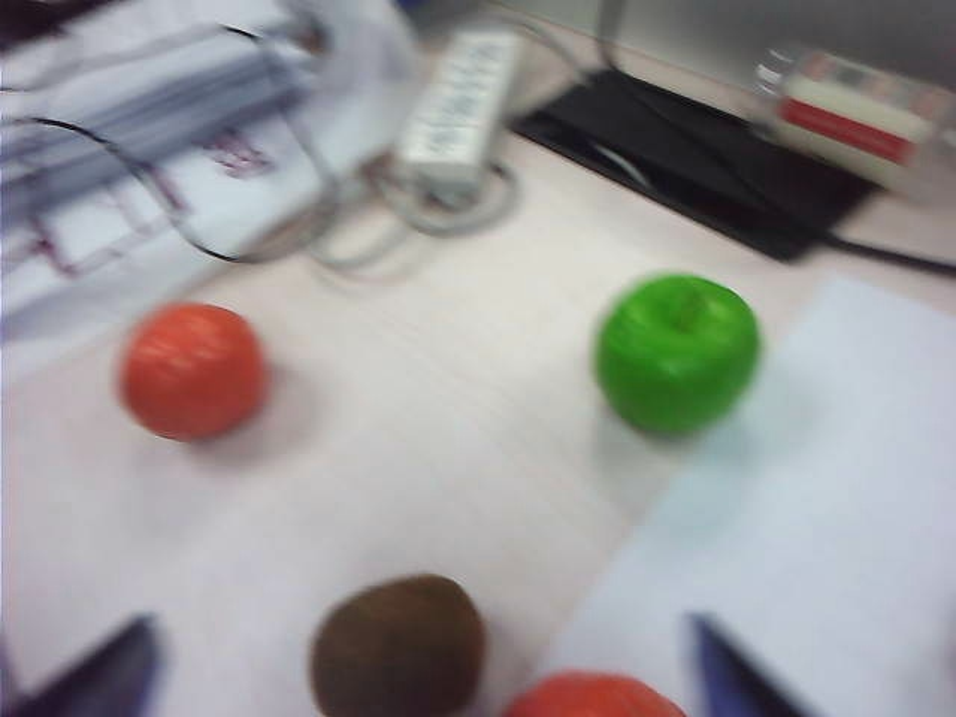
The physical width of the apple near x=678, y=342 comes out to 70 millimeters.
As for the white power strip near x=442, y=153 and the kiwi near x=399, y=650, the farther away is the white power strip.
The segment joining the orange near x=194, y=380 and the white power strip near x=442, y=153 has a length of 232 millimeters.
